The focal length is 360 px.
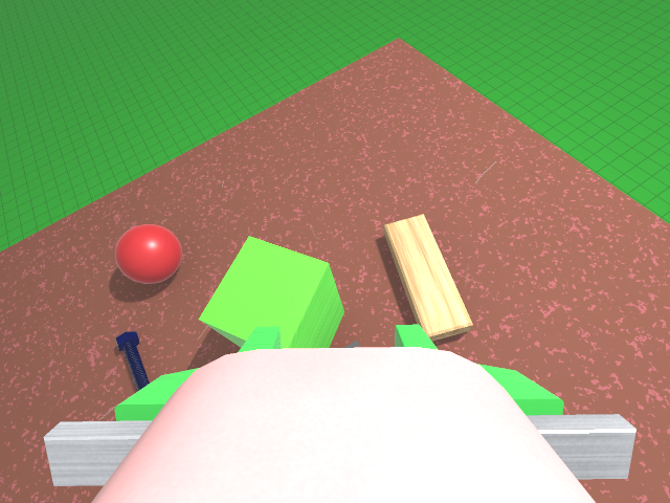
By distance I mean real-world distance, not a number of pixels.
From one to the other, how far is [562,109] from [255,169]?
138.7 centimetres

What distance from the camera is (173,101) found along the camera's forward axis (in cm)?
160.1

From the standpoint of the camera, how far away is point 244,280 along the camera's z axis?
0.177 m

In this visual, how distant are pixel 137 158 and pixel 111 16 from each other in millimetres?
1243

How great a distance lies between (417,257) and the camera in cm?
23.4

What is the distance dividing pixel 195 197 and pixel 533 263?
10.48 inches

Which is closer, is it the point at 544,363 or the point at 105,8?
the point at 544,363

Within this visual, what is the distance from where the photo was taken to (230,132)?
338mm

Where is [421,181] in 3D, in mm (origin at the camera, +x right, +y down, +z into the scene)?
(68, -55, 282)

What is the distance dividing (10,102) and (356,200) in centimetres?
230.7

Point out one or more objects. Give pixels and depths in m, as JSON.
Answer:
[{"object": "block", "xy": [276, 298], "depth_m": 0.170}, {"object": "bolt", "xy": [133, 357], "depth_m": 0.233}, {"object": "ball", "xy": [149, 254], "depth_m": 0.237}]

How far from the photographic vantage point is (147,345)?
9.70 inches

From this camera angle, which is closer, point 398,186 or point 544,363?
point 544,363

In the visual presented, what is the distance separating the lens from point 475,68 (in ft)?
4.738

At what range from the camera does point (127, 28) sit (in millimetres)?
1961

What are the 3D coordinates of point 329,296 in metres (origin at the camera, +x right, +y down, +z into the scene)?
(-0.003, 0.024, 0.194)

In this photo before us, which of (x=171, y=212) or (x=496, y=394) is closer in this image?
(x=496, y=394)

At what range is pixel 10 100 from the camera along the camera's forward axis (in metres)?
1.776
